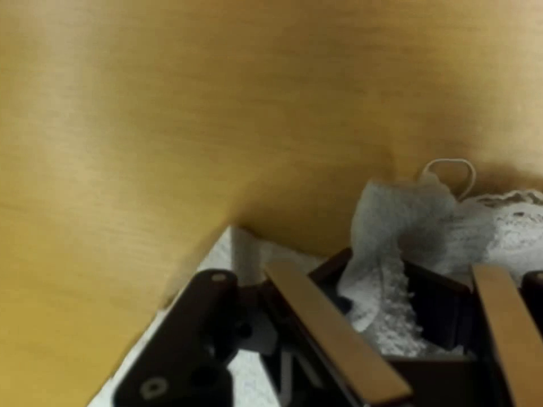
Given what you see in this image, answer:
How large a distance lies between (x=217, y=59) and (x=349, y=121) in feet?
0.22

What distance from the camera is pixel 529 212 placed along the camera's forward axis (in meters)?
0.16

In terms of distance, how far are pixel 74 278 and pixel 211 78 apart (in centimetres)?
16.5

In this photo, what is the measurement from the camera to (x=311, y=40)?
175mm

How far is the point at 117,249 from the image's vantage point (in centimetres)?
25.2

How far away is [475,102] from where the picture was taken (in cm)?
16.8

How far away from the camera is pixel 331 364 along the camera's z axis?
86 mm

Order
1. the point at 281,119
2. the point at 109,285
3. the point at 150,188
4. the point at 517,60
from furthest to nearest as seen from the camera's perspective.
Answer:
the point at 109,285 > the point at 150,188 > the point at 281,119 > the point at 517,60

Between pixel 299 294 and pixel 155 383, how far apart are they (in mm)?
45

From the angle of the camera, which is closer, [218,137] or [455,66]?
[455,66]

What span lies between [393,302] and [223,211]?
4.28 inches

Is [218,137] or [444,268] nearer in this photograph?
[444,268]

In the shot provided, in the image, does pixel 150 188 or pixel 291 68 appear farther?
pixel 150 188

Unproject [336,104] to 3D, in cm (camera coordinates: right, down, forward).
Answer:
(2.9, -4.4, 18.3)

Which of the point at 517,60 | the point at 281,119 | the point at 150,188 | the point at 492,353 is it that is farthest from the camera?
the point at 150,188

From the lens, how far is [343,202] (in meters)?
0.20

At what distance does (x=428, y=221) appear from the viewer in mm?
162

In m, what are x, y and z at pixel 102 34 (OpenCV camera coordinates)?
(-0.079, -0.080, 0.198)

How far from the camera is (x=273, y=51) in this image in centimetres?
18.1

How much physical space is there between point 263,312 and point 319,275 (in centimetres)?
2.5

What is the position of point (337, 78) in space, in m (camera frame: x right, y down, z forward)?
(0.028, -0.054, 0.178)

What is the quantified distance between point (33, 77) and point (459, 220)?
0.711ft

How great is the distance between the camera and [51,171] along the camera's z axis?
0.788 feet
